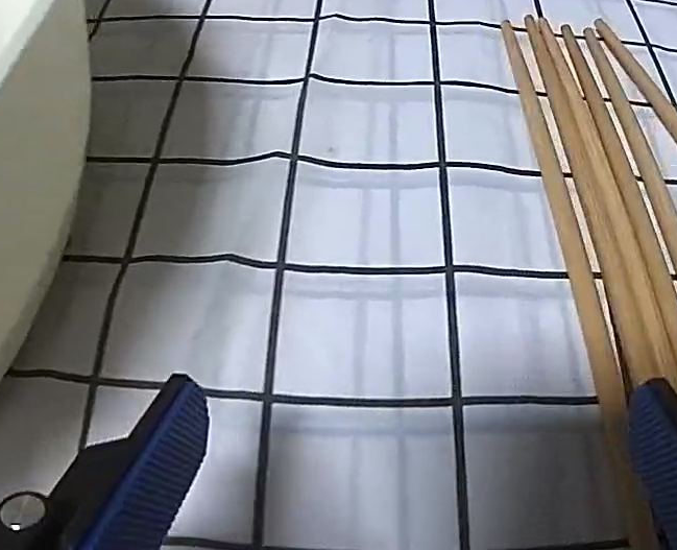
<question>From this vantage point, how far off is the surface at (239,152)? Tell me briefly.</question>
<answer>It's 8.0 in away.</answer>
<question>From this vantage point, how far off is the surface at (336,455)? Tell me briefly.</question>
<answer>It's 5.9 in away.</answer>
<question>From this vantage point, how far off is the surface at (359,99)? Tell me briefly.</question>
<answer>It's 8.5 in away.</answer>
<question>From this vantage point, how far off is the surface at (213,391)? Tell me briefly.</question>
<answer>It's 6.3 in away.</answer>
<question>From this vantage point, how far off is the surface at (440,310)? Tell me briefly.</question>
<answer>It's 6.7 in away.</answer>
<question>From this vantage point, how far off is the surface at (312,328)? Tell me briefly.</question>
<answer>It's 6.7 in away.</answer>
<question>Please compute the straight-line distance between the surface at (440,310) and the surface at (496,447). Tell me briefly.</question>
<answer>Around 1.6 in.</answer>
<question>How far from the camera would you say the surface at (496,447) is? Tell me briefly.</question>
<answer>5.9 in or so.</answer>
